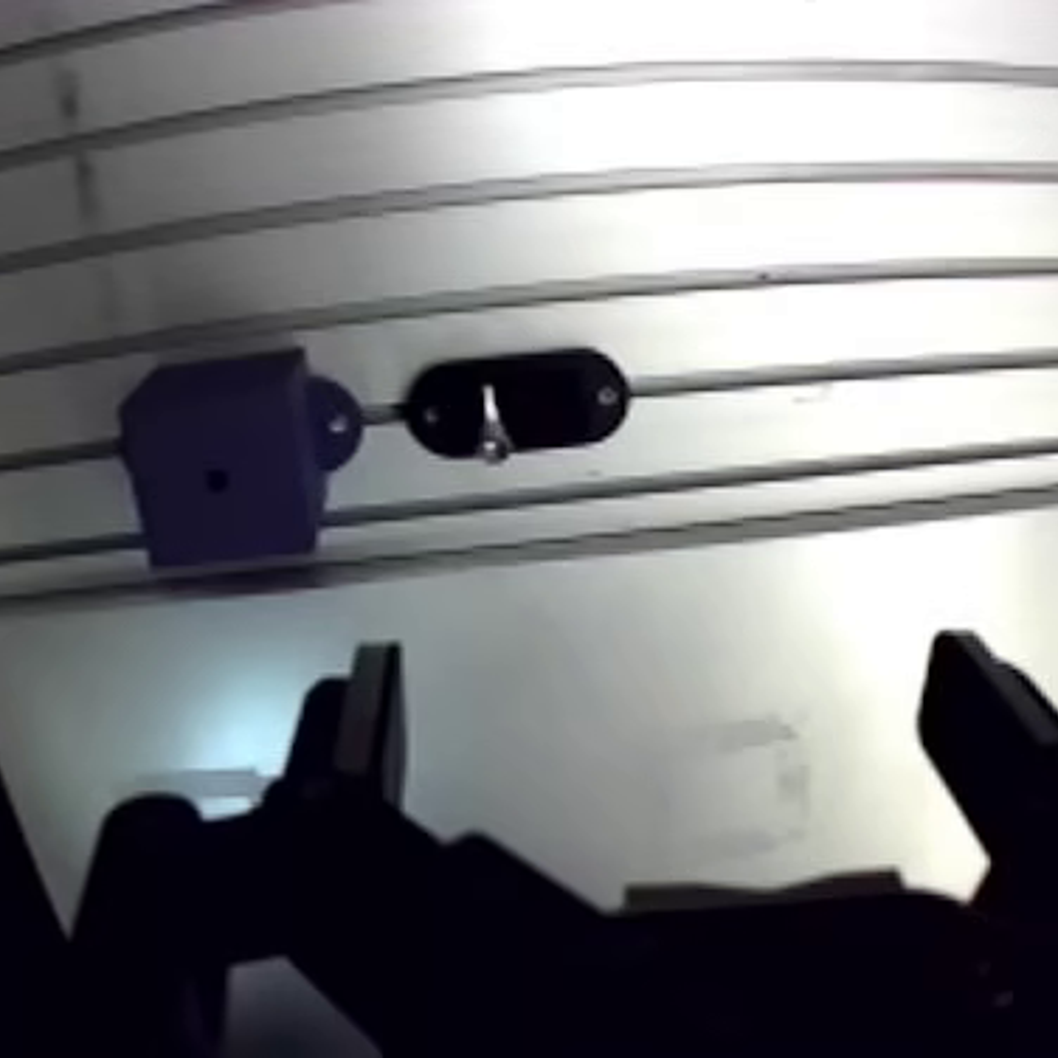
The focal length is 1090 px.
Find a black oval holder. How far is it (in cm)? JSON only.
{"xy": [519, 403], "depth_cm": 49.7}
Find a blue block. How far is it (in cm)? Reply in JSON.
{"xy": [226, 465], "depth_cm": 44.6}
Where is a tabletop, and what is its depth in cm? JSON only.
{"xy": [699, 173], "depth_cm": 47.8}
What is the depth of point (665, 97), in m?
0.457
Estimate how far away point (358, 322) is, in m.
0.496
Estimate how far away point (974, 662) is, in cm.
15.0
